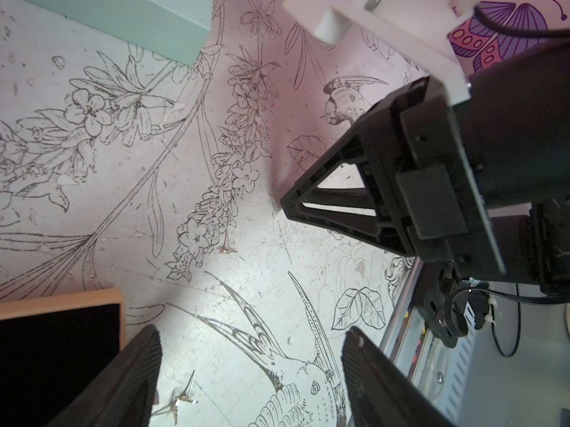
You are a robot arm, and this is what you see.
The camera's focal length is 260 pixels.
Prompt: The pale green box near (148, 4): left or right of the hand?
Response: Left

Prompt: How much approach distance remains between the fingertips and the pale green box (inches)?
Response: About 4 inches

Prompt: As the gripper's camera sees it, which way, up or down, to aim at the pale green box?
Response: Up

